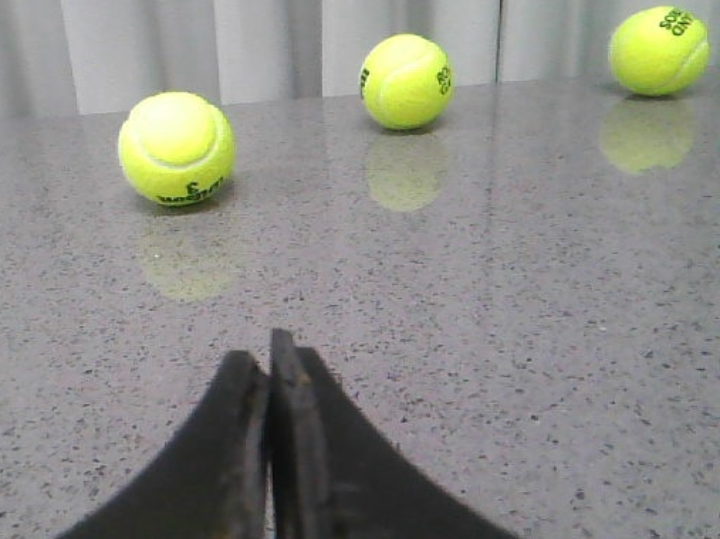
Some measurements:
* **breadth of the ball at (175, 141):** 6.6 cm
